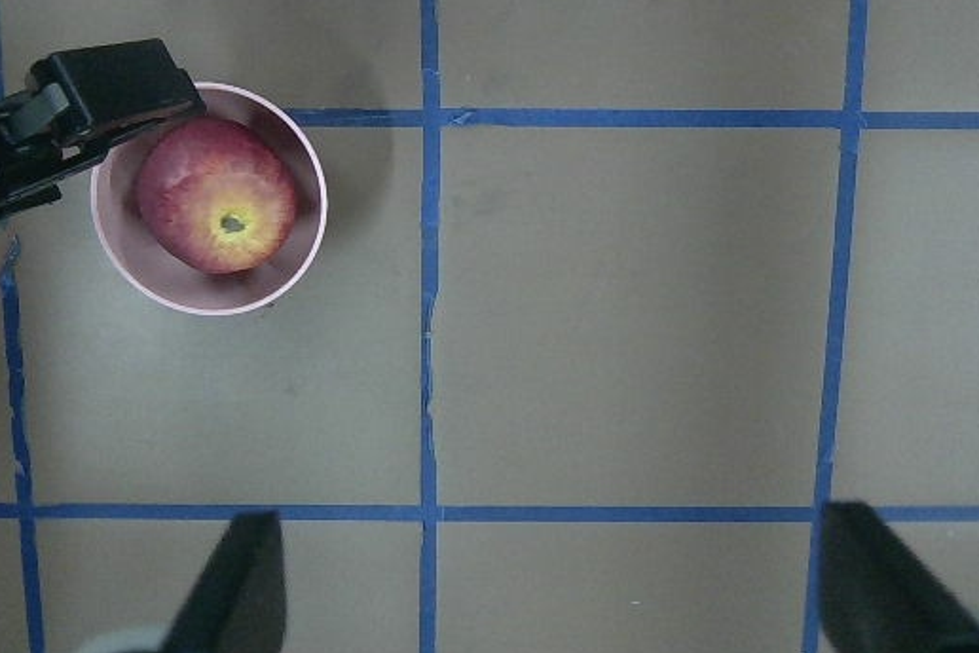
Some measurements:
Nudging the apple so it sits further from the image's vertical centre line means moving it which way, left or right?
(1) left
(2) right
(1) left
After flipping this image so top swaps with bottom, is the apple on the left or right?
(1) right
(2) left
(2) left
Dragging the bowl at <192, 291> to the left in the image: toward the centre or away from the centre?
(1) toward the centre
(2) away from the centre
(2) away from the centre
